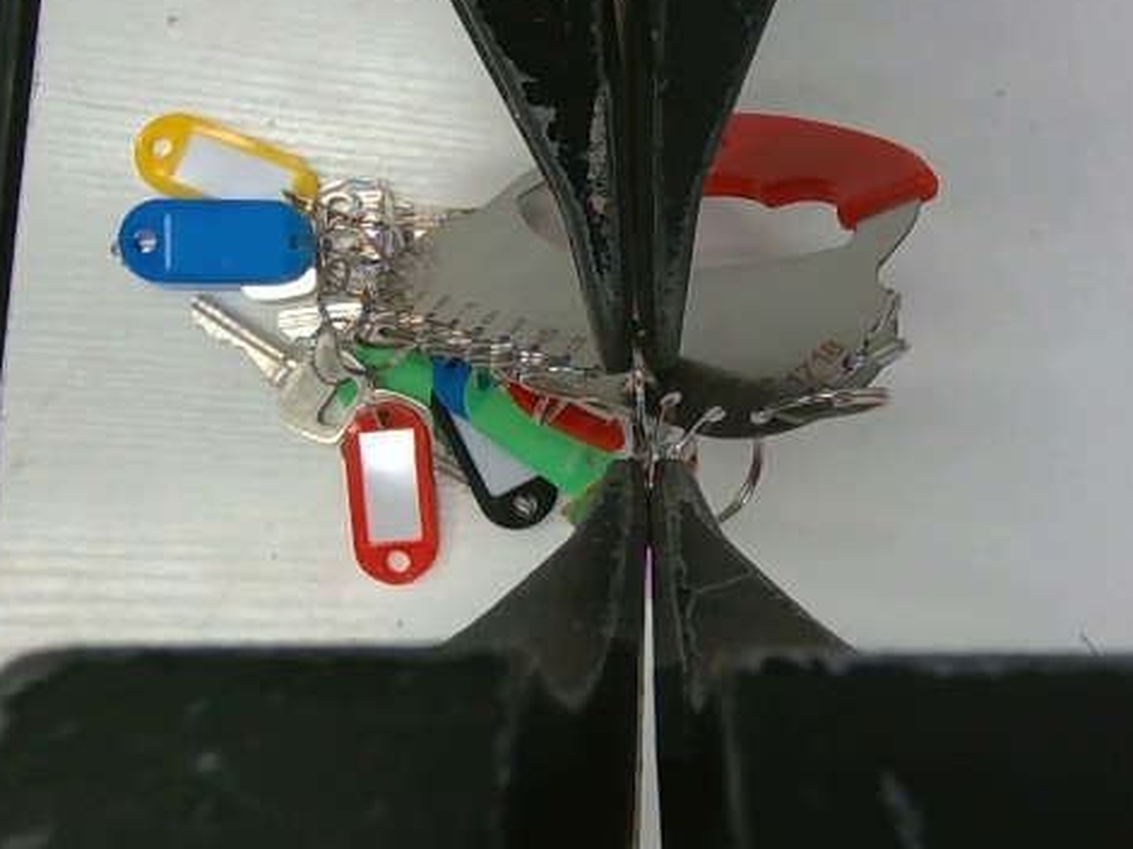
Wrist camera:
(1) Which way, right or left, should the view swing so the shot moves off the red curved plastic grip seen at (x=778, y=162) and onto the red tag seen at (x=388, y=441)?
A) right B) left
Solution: B
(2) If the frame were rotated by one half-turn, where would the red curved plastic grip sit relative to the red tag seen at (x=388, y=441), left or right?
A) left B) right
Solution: A
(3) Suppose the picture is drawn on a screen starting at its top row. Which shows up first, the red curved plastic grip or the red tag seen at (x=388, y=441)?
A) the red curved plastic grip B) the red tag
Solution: A
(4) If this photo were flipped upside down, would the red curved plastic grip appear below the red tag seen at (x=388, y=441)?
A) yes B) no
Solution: A
